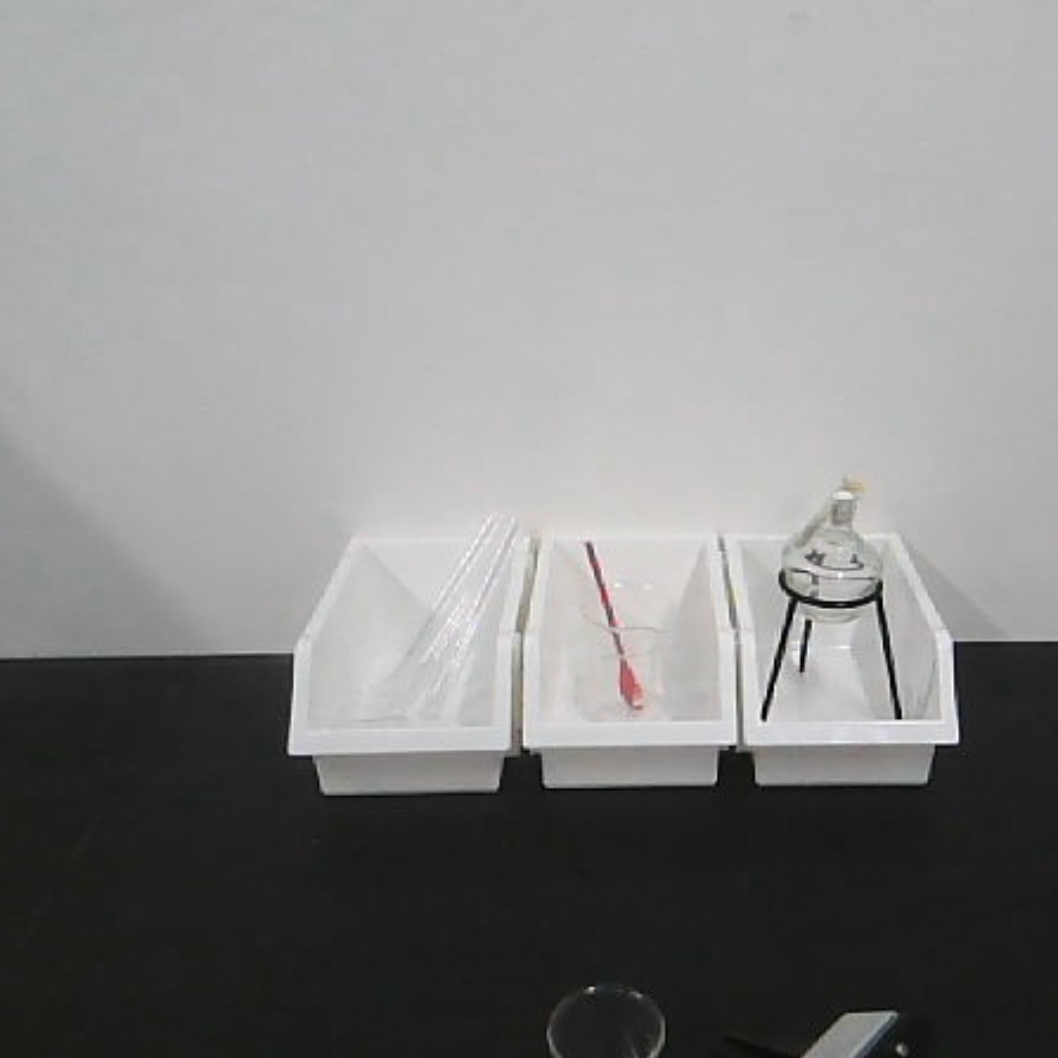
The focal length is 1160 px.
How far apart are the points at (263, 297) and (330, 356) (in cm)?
6.8
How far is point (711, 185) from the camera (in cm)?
90.0
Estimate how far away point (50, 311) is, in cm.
91.9
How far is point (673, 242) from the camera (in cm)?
91.6
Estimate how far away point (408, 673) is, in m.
1.005
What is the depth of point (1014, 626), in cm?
106.3
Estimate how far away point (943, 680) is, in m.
0.846
